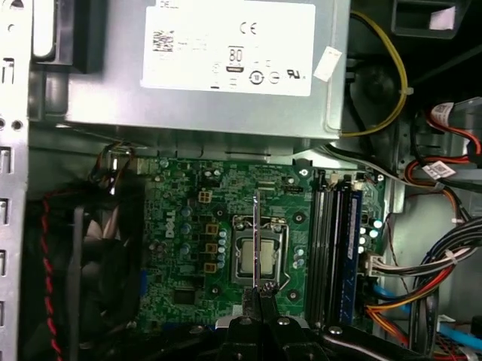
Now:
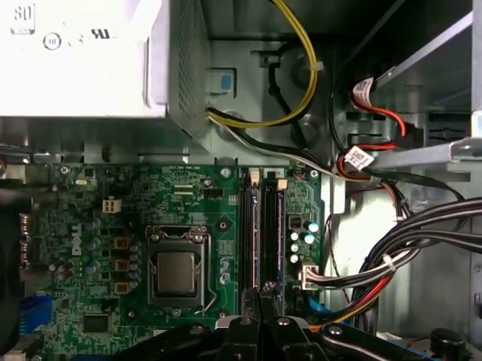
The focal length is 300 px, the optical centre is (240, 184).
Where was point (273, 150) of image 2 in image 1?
[347, 155]
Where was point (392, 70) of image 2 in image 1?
[474, 99]
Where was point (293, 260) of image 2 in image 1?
[359, 251]
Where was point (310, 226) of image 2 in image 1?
[375, 222]
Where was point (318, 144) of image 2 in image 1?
[383, 152]
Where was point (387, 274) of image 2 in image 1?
[449, 267]
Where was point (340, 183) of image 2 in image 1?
[400, 187]
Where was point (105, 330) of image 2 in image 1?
[192, 303]
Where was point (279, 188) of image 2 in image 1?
[354, 189]
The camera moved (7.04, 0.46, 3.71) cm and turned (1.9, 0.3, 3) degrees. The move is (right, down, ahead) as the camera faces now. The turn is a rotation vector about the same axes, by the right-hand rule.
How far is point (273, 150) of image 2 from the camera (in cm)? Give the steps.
Match in image 1: (347, 155)
Lens distortion: small
Without the rotation = (347, 155) rotated by (-1.9, -0.3, -3) degrees = (344, 160)
Disparity in x = 344 - 273 = 71 px
Pixels from centre = 344 - 240 = 104 px
Depth = (focal length * move right - pixels from centre * move ahead) / disparity = (300 * 7.04 - 104 * 3.71) / 71 = (2112 - 385.84) / 71 = 1726.16 / 71 = 24.3 cm
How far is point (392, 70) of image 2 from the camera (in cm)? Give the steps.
Match in image 1: (474, 99)
Lens distortion: small
Without the rotation = (474, 99) rotated by (-1.9, -0.3, -3) degrees = (465, 98)
Disparity in x = 465 - 392 = 73 px
Pixels from centre = 465 - 240 = 225 px
Depth = (focal length * move right - pixels from centre * move ahead) / disparity = (300 * 7.04 - 225 * 3.71) / 73 = (2112 - 834.75) / 73 = 1277.25 / 73 = 17.5 cm
